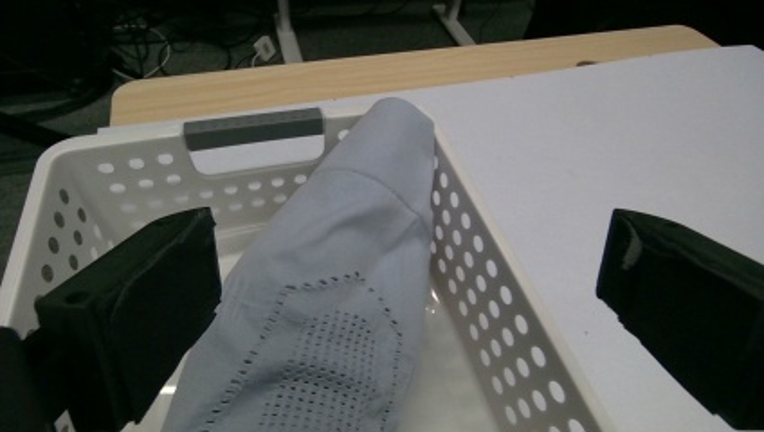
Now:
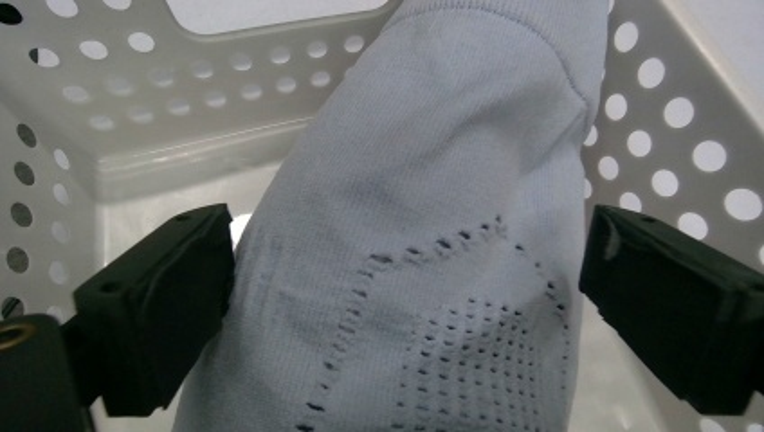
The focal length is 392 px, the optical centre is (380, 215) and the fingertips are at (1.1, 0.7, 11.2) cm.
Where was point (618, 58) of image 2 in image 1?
[453, 210]
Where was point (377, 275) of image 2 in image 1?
[288, 295]
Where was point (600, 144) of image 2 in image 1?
[454, 259]
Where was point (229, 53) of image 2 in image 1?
[223, 184]
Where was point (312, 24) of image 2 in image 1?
[275, 169]
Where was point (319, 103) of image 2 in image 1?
[272, 214]
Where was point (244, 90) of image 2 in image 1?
[231, 205]
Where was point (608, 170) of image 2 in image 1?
[460, 274]
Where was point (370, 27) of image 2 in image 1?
[310, 170]
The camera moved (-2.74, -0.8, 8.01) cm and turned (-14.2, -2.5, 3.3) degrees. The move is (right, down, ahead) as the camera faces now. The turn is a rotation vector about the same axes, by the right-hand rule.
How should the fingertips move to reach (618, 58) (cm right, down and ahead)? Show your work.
Same point in image 1: (453, 210)
Lens distortion: small
With the camera's turn undone = (453, 210) rotated by (14.2, 2.5, -3.3) degrees = (471, 105)
Parallax in x = 471 - 618 = -147 px
Pixels from centre = 471 - 380 = 91 px
Depth = (focal length · move right - pixels from centre · move ahead) / parallax = (392 · (-2.74) - 91 · 8.01) / (-147) = (-1074.08 - 728.91) / (-147) = -1802.99 / (-147) = 12.3 cm
Right of the camera = (x - centre x) · depth / focal length = (618 - 380) · 12.3 / 392 = 7.5 cm
Down from the camera = (y - centre y) · depth / focal length = (58 - 215) · 12.3 / 392 = -4.9 cm
Offset = (right, down, depth) - fingertips = (7.5, -4.9, 12.3) - (1.1, 0.7, 11.2) = (6.4, -5.6, 1.1) cm
Would closing now pinch that exact spot? no
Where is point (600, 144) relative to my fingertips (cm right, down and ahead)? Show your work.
Same point in image 1: (454, 259)
Lens distortion: small
With the camera's turn undone = (454, 259) rotated by (14.2, 2.5, -3.3) degrees = (472, 156)
Parallax in x = 472 - 600 = -128 px
Pixels from centre = 472 - 380 = 92 px
Depth = (focal length · move right - pixels from centre · move ahead) / parallax = (392 · (-2.74) - 92 · 8.01) / (-128) = (-1074.08 - 736.92) / (-128) = -1811 / (-128) = 14.1 cm
Right of the camera = (x - centre x) · depth / focal length = (600 - 380) · 14.1 / 392 = 7.9 cm
Down from the camera = (y - centre y) · depth / focal length = (144 - 215) · 14.1 / 392 = -2.6 cm
Offset = (right, down, depth) - fingertips = (7.9, -2.6, 14.1) - (1.1, 0.7, 11.2) = (6.8, -3.3, 2.9) cm
Would closing now pinch that exact spot? no
